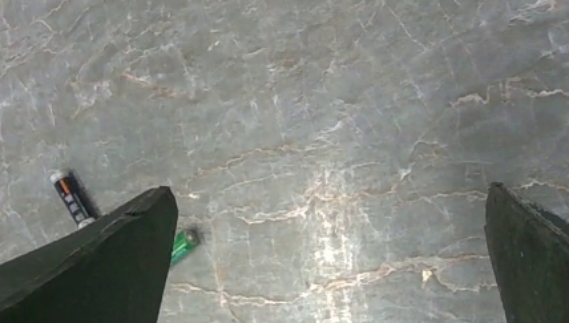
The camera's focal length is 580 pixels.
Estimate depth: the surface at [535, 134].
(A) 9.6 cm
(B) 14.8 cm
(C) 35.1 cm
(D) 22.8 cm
(D)
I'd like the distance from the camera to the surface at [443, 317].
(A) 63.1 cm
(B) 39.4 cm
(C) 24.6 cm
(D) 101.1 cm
(C)
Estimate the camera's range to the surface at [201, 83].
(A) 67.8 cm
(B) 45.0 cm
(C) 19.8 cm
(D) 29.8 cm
(D)
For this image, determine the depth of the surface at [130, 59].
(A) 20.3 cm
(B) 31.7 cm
(B)
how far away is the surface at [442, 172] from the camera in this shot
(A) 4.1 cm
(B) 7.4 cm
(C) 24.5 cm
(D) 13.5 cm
(C)
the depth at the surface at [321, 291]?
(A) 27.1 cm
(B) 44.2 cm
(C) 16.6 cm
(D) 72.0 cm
(A)
